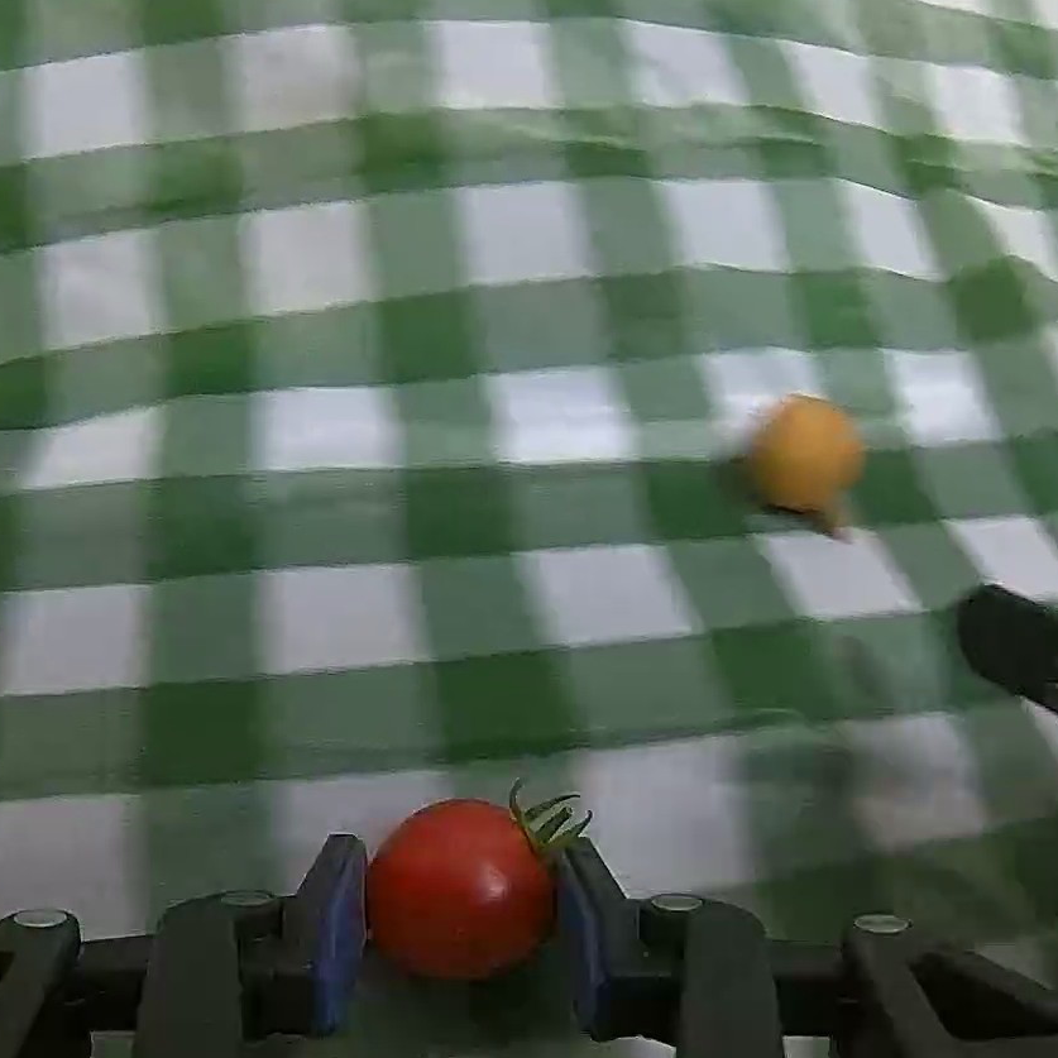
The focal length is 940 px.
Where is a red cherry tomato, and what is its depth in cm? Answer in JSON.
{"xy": [459, 889], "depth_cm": 13.7}
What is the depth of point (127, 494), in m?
0.218
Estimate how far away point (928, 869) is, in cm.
17.8
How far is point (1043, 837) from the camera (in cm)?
18.2
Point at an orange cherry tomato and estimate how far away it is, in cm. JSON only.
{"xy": [804, 453], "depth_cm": 21.9}
